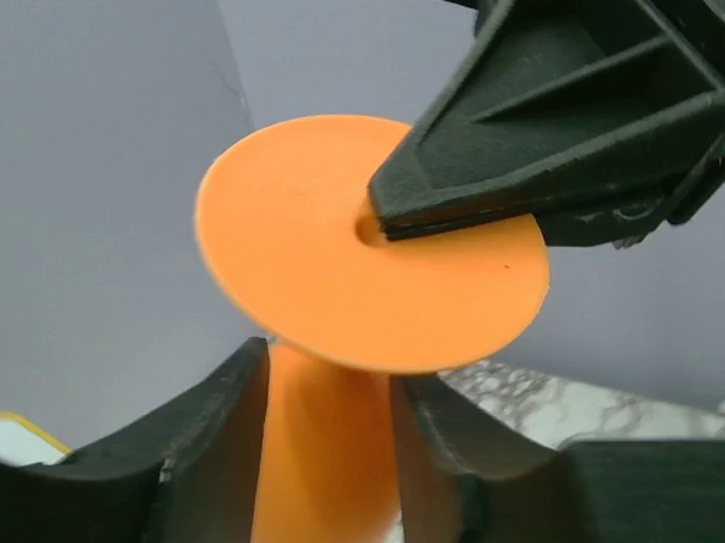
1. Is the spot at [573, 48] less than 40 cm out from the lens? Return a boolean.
true
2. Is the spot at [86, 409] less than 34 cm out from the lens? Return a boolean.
false
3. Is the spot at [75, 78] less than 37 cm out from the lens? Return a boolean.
false
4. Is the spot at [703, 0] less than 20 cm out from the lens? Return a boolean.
true
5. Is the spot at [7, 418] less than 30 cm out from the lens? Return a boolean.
false
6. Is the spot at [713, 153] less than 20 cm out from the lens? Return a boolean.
true
